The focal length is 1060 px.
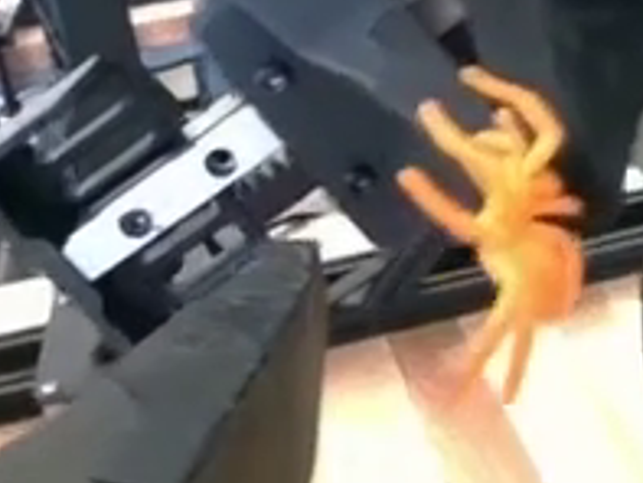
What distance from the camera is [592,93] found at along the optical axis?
137 mm

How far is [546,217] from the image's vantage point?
0.121m

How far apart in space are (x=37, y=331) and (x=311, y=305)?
62.6cm

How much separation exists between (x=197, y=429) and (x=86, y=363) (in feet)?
1.894

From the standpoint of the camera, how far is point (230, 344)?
8.2cm

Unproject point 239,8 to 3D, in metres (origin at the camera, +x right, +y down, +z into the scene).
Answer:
(-0.013, -0.039, 0.174)

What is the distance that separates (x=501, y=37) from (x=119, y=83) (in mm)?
91

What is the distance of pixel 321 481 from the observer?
532mm

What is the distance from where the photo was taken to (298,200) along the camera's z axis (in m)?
0.207

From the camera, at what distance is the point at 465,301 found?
647mm

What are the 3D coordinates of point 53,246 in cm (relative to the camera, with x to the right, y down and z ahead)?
(-5.0, 0.0, 20.6)

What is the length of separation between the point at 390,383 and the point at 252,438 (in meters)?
0.527

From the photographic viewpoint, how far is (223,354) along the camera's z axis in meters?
0.080

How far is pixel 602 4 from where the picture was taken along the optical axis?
168mm

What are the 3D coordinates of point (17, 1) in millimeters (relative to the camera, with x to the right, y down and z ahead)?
(-493, -393, 1730)

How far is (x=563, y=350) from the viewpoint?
1.947ft
